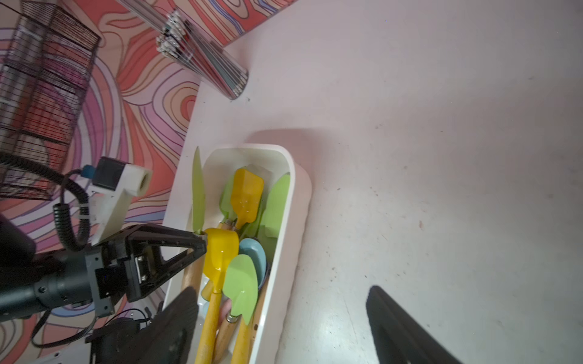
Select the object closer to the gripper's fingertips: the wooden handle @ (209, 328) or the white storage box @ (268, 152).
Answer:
white storage box
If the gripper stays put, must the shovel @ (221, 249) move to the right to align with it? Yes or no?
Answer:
Yes.
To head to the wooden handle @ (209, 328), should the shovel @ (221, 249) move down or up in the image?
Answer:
down
